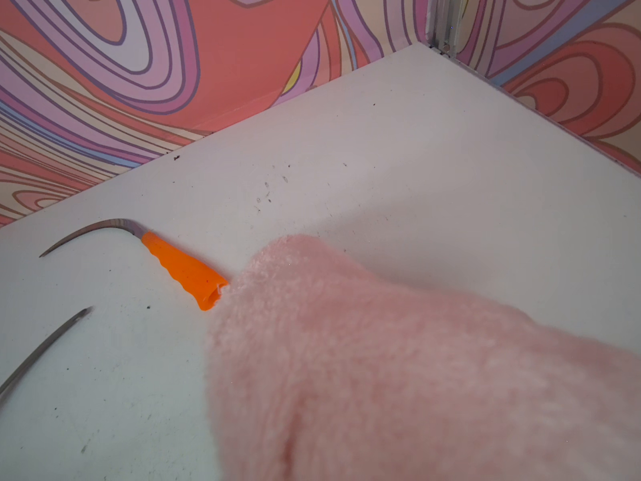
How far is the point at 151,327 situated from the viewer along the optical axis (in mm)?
258

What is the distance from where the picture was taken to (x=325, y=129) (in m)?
0.37

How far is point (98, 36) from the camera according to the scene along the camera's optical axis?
1.102ft

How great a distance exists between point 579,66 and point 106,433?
0.56 metres

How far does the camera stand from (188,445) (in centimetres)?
19.7

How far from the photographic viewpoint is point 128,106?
395 millimetres

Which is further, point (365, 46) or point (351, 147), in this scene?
point (365, 46)

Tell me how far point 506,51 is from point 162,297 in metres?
0.52

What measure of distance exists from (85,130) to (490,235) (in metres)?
0.55

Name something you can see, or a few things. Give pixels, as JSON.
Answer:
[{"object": "pink rag", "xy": [420, 374]}]

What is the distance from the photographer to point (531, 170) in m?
0.26

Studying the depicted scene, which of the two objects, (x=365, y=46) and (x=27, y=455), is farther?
(x=365, y=46)

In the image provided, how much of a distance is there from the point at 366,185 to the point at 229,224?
0.529 ft

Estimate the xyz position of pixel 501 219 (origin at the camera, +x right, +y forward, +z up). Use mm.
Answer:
(159, 241, 18)

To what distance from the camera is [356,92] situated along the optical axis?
1.299ft

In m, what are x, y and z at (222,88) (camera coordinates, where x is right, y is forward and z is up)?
(-0.155, 0.418, 0.222)

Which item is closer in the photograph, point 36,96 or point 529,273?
point 529,273

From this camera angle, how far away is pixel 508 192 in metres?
0.25
